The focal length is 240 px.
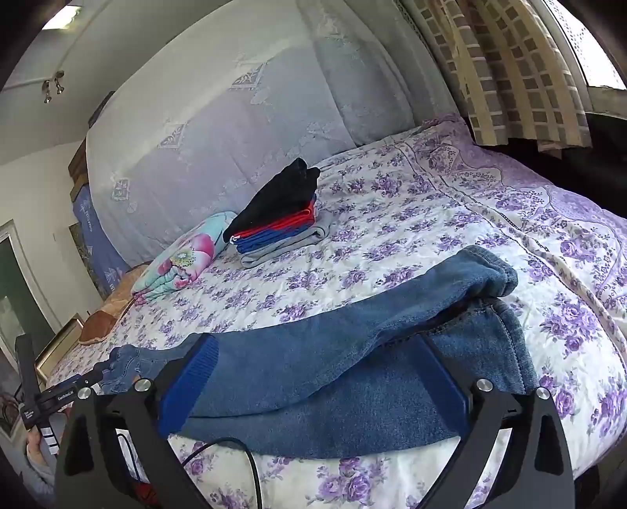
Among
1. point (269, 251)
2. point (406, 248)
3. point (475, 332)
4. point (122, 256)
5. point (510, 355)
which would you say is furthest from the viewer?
point (122, 256)

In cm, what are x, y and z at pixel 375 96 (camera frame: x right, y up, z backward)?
(21.4, 60.8, -68.2)

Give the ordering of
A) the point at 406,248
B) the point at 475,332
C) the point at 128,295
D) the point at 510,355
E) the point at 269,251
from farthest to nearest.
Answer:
the point at 128,295 → the point at 269,251 → the point at 406,248 → the point at 475,332 → the point at 510,355

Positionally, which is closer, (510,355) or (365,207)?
(510,355)

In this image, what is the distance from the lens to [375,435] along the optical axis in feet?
0.451

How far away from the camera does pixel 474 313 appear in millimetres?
166

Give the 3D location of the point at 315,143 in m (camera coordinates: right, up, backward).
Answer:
(-0.001, 0.450, -0.794)

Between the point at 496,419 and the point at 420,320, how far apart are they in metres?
0.137

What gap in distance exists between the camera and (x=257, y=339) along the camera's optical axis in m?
0.305

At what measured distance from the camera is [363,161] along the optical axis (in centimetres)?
73.6

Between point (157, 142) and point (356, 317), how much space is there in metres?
1.199

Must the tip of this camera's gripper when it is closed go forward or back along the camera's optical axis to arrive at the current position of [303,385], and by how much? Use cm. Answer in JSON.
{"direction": "forward", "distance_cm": 6.3}

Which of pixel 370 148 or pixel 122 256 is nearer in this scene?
pixel 370 148

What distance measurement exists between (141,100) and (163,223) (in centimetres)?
69.3

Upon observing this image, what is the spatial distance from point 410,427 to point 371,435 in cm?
2.9

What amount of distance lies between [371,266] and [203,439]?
33.1cm

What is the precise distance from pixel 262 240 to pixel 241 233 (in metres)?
0.057

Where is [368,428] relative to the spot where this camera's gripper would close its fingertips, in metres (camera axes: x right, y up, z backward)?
(0.038, -0.081, -0.016)

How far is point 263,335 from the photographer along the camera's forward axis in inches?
12.08

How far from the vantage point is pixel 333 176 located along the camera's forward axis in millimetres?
767

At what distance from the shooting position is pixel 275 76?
2.301 feet

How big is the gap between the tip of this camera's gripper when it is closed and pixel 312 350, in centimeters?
13.1

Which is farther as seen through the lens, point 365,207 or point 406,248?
point 365,207

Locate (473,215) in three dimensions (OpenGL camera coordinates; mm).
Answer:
(283, 92, -358)

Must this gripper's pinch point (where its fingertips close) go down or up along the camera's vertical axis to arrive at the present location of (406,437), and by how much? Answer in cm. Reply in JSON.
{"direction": "down", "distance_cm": 8.0}

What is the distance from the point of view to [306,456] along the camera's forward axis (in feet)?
0.486

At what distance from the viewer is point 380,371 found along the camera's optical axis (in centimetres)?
18.9
